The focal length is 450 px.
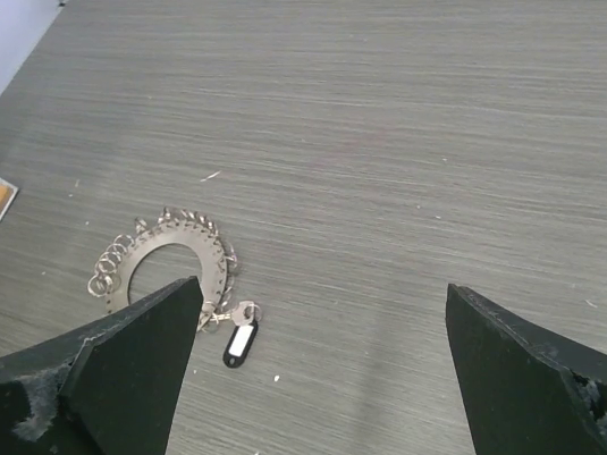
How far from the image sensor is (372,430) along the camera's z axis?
0.343m

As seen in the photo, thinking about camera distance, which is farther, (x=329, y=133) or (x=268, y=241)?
(x=329, y=133)

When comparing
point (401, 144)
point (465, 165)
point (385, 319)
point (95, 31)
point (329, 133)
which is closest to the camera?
point (385, 319)

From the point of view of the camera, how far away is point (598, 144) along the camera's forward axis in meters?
0.392

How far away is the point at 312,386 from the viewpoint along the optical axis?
37.2 cm

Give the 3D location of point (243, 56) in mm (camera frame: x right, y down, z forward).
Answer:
(-77, -221, 584)

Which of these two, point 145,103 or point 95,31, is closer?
point 145,103

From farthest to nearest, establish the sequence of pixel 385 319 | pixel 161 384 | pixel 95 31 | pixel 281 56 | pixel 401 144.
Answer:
pixel 95 31 → pixel 281 56 → pixel 401 144 → pixel 385 319 → pixel 161 384

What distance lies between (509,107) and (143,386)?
1.441ft

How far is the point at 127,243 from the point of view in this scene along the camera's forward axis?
0.501 metres

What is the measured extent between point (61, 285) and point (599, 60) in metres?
0.613

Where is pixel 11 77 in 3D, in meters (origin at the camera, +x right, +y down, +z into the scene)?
(-0.476, -0.245, 0.757)

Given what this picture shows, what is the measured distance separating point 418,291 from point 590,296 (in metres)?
0.136

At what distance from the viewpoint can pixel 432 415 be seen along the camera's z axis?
0.334 meters

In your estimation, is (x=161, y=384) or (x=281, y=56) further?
(x=281, y=56)

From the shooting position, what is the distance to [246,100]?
0.546m

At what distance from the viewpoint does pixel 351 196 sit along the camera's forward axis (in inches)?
17.45

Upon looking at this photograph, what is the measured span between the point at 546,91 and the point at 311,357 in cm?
34.6

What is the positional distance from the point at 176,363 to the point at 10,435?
6.8cm

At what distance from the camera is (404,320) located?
0.374 m

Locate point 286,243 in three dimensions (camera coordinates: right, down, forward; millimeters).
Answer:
(-16, 16, 441)

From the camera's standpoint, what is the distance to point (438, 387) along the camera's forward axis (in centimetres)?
34.2

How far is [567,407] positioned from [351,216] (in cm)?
36.3
